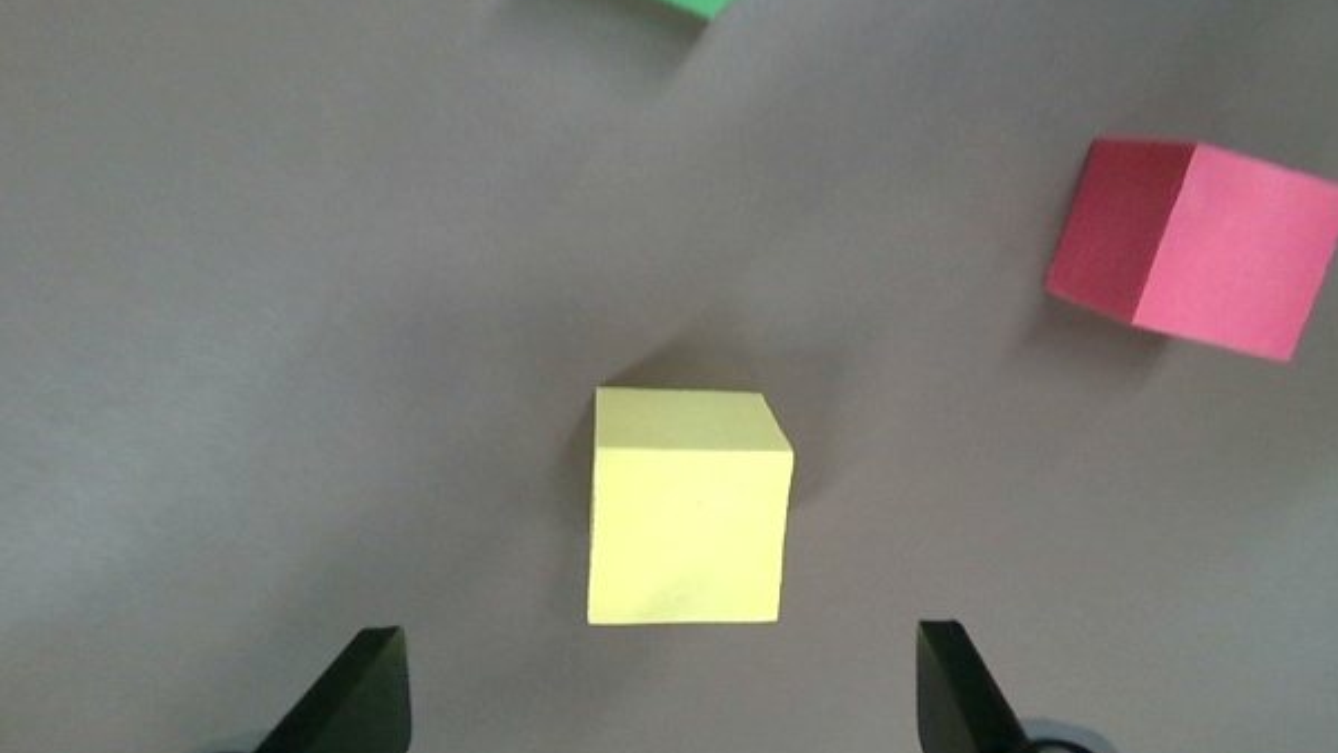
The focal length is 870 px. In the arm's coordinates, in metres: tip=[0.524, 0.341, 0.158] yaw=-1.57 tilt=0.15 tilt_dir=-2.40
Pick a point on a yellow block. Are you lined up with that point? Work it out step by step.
Yellow block: pixel (689, 506)
Where the gripper would land: (646, 441)
Offset right in the picture: about 0.013 m
Offset up in the picture: about -0.019 m
Picture right, in the arm's axes = (cos(yaw), sin(yaw)) = (cos(-1.57), sin(-1.57)) = (0.001, -1.000)
Picture up, in the arm's axes = (-sin(yaw), cos(yaw)) = (1.000, 0.001)
Move = offset right * picture right + offset up * picture up = 0.013 * (0.001, -1.000) + (-0.019) * (1.000, 0.001) = (-0.019, -0.013) m
Target = tip + move = (0.524, 0.341) + (-0.019, -0.013) = (0.505, 0.328) m
Distance to move = sqrt((-0.019)^2 + (-0.013)^2) = 0.023 m
Lined up (within 0.02 m)? 0.023 >= 0.02, so no
